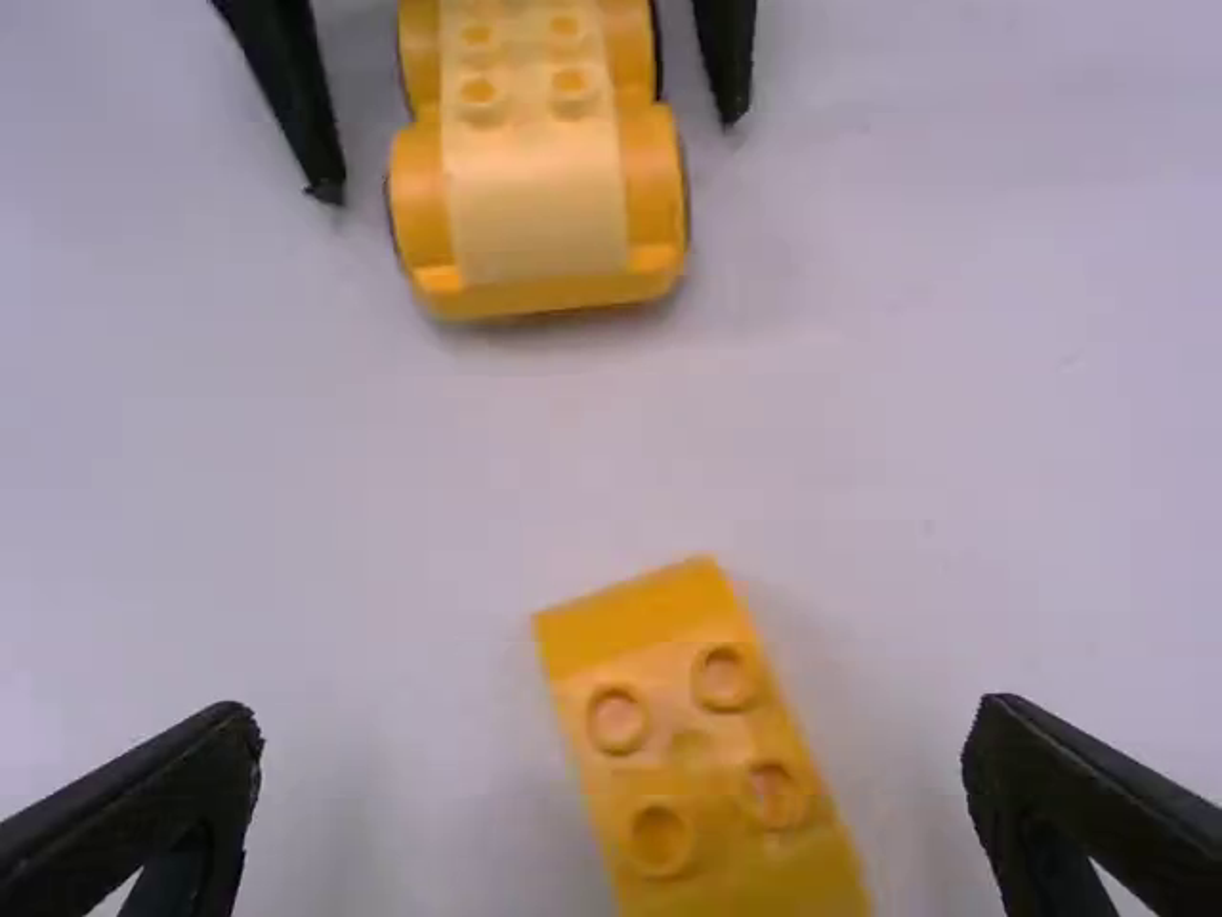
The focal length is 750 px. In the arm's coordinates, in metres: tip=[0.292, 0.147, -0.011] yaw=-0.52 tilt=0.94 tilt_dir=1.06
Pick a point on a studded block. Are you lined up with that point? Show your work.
Studded block: at (697, 767)
Spot straight below the gripper: (620, 750)
Gap right in the picture ≈ 0.010 m
Gap up in the picture ≈ -0.002 m
Picture right, in the arm's axes = (cos(yaw), sin(yaw)) = (cos(-0.52), sin(-0.52)) = (0.868, -0.497)
Picture up, in the arm's axes = (-sin(yaw), cos(yaw)) = (0.497, 0.868)
Move = gap right × picture right + gap up × picture up = 0.010 × (0.868, -0.497) + (-0.002) × (0.497, 0.868) = (0.008, -0.007) m
Target = tip + move = (0.292, 0.147) + (0.008, -0.007) = (0.300, 0.140) m
Length of the move = √(0.008² + (-0.007)²) = 0.011 m
Lined up (within 0.02 m)? 0.011 < 0.02, so yes
